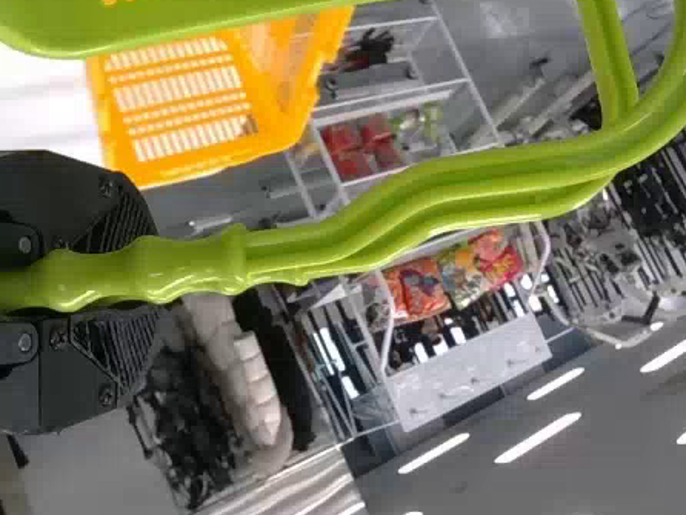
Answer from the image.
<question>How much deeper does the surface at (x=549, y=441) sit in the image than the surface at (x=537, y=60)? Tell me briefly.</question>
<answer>Estimated 2.68 metres.</answer>
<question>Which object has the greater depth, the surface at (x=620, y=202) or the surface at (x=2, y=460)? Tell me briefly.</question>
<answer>The surface at (x=620, y=202) is the more distant one.</answer>
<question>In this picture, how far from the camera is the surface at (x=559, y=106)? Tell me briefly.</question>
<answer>Close to 4.11 metres.</answer>
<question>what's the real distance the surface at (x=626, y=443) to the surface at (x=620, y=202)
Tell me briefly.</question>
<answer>I'd say 2.19 metres.</answer>
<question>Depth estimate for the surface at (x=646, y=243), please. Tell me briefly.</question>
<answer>Maybe 4.17 metres.</answer>
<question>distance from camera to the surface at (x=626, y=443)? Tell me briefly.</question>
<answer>Looks like 5.01 metres.</answer>
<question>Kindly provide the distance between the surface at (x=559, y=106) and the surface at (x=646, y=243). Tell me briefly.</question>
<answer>roughly 1.15 metres</answer>
